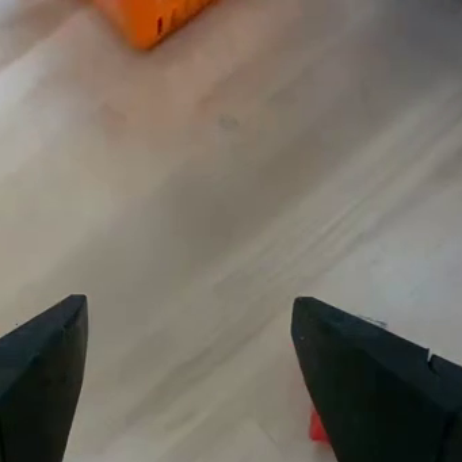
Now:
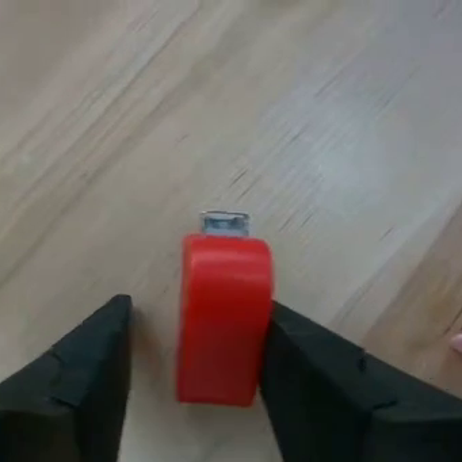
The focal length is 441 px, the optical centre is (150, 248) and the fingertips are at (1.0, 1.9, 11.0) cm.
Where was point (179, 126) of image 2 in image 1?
[371, 253]
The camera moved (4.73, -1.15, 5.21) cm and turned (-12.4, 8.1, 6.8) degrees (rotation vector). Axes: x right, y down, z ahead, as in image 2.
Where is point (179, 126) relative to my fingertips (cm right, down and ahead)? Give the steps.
In image 1: (371, 253)
Lens distortion: small
Without the rotation = (371, 253) rotated by (12.4, -8.1, -6.8) degrees = (296, 137)
Disparity in x = 296 - 179 = 117 px
Pixels from centre = 296 - 150 = 146 px
Depth = (focal length * move right - pixels from centre * move ahead) / disparity = (441 * 4.73 - 146 * 5.21) / 117 = (2085.93 - 760.66) / 117 = 1325.27 / 117 = 11.3 cm
Right of the camera = (x - centre x) * depth / focal length = (179 - 150) * 11.3 / 441 = 0.7 cm
Down from the camera = (y - centre y) * depth / focal length = (126 - 248) * 11.3 / 441 = -3.1 cm
From the fingertips = (right, down, depth) - fingertips = (0.7, -3.1, 11.3) - (1.0, 1.9, 11.0) = (-0.3, -5.0, 0.3) cm
Between the fingers? no
